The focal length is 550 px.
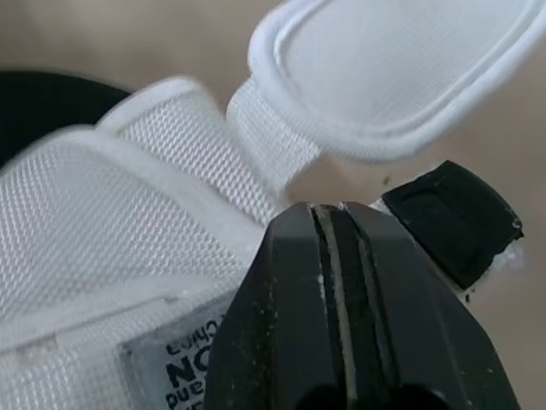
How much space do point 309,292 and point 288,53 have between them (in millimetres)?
75

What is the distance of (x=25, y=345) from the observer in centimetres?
9.5

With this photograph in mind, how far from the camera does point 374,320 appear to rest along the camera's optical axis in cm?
6.4

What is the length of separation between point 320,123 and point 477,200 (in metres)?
0.04

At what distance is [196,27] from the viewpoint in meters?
0.19

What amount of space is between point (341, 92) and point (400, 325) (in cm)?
6.2

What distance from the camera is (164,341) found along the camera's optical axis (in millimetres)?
91

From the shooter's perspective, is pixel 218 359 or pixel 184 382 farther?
pixel 184 382

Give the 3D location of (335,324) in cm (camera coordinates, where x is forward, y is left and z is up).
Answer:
(6.4, -0.7, -1.4)

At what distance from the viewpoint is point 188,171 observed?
0.384ft

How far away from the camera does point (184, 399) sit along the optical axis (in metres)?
0.09

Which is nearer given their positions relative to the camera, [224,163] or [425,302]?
[425,302]

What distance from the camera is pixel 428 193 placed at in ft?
0.34

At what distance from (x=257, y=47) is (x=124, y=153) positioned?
0.04 metres

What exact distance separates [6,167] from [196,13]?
92 mm

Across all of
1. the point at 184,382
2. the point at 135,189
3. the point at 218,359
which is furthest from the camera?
the point at 135,189

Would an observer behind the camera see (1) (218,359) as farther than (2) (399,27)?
No

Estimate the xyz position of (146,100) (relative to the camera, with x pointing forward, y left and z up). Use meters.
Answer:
(0.129, 0.030, 0.025)

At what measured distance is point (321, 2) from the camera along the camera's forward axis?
0.13 meters

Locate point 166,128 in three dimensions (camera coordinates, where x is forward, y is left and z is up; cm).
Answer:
(12.4, 2.4, 1.8)

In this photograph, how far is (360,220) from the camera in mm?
85

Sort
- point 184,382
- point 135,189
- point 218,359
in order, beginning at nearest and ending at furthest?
point 218,359
point 184,382
point 135,189

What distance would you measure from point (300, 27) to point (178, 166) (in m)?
0.04
